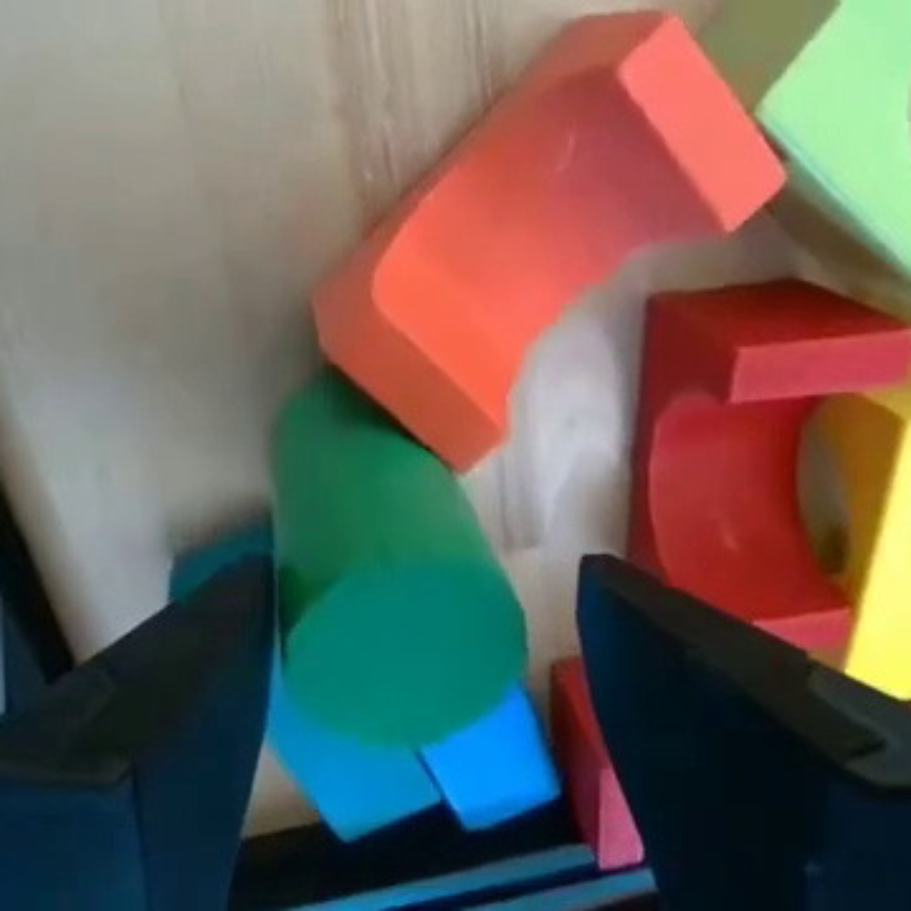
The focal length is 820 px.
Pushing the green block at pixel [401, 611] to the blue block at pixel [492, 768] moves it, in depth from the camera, farther
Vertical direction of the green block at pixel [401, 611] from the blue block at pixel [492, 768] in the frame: up
